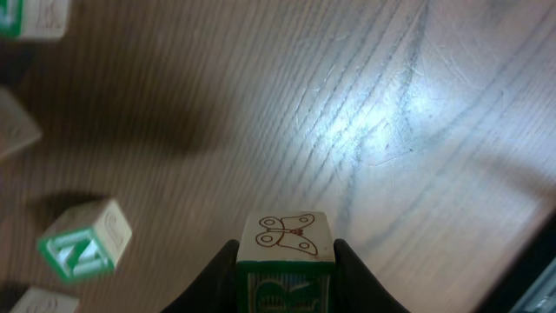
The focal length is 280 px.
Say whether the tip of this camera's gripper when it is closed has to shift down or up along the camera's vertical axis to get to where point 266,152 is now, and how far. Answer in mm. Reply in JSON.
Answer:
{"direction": "up", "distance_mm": 36}

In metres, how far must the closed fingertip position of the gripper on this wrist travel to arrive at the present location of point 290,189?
0.094

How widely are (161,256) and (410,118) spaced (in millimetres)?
190

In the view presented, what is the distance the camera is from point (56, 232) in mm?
143

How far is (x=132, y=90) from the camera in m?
0.150

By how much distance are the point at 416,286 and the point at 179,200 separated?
21.4 centimetres

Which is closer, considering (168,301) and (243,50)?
(243,50)

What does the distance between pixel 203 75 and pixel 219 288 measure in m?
0.116

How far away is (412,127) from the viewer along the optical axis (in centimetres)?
18.7

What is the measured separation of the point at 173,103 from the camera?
0.156m

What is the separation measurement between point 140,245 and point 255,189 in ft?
0.279

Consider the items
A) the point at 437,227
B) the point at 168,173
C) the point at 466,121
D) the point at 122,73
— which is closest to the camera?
the point at 122,73

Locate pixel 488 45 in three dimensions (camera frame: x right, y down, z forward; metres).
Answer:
(0.130, -0.069, 0.175)

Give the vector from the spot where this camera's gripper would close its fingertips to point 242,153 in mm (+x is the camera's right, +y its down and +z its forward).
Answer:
(-22, -36, 78)

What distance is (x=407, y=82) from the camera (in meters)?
0.175

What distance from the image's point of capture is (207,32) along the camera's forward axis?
5.74 inches

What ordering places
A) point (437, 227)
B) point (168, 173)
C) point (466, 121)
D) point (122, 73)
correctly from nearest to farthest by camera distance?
point (122, 73)
point (168, 173)
point (466, 121)
point (437, 227)

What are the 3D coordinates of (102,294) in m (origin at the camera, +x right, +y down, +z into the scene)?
(-0.123, 0.096, 0.194)

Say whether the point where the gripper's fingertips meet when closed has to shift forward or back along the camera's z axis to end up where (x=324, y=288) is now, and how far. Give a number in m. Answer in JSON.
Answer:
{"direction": "back", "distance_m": 0.027}

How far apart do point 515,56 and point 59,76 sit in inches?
10.55

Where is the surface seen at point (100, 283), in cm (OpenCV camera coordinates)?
(-12.3, 8.7, 19.0)

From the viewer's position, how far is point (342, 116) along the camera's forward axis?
175 millimetres

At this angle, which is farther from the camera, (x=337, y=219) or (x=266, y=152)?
(x=337, y=219)

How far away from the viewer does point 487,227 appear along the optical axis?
23.3 cm

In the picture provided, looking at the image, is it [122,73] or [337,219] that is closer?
[122,73]

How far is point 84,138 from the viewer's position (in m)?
0.155
